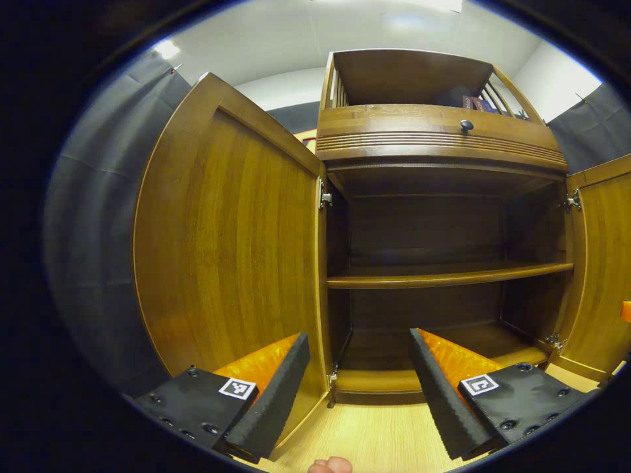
Input: Check whether the distance from the camera to the round knob located at (467, 124) exceeds 10 cm.
A: Yes
B: No
Output: A: Yes
Input: Check whether the distance from the camera to the shoe cabinet located at (434, 217) exceeds 100 cm.
A: No
B: Yes
Output: A: No
Input: Check whether the distance from the camera to the spot at (437, 348) exceeds 4 cm.
A: Yes
B: No
Output: A: Yes
Input: Check whether the distance from the camera to the spot at (359, 329) exceeds 90 cm.
A: No
B: Yes
Output: A: No
Input: Check whether the distance from the camera to the spot at (476, 108) exceeds 30 cm.
A: No
B: Yes
Output: B: Yes
